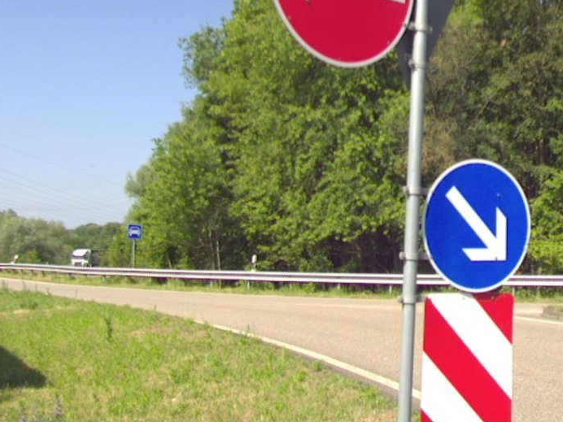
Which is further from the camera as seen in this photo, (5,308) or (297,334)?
(5,308)

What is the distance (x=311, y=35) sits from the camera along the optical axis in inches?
126

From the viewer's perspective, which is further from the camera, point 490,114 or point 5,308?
point 490,114

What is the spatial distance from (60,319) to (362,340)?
591 centimetres

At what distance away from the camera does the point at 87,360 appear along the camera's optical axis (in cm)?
994

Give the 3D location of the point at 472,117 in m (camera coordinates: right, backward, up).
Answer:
(9.50, -39.47, 4.52)

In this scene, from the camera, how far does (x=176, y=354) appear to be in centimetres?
992

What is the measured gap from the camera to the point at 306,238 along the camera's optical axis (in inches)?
1272

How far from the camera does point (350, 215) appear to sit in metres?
31.5

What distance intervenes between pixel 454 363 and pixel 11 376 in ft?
16.2

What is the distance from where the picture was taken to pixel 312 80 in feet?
124

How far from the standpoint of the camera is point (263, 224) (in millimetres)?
40309

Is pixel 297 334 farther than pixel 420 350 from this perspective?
Yes

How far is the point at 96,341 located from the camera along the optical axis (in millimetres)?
11756

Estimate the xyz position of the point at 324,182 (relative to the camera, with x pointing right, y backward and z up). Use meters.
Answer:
(1.74, -31.61, 1.06)

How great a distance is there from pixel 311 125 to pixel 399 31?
30.9m

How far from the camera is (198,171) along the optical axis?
133ft

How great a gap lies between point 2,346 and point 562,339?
316 inches

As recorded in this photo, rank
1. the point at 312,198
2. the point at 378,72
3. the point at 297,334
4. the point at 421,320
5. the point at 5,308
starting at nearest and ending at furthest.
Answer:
the point at 297,334 < the point at 421,320 < the point at 5,308 < the point at 378,72 < the point at 312,198

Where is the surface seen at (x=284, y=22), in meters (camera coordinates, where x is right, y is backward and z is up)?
(0.02, -2.89, 0.65)

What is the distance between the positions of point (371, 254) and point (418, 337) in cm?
2379

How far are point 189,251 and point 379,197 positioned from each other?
1673 centimetres

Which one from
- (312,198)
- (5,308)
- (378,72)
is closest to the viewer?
(5,308)
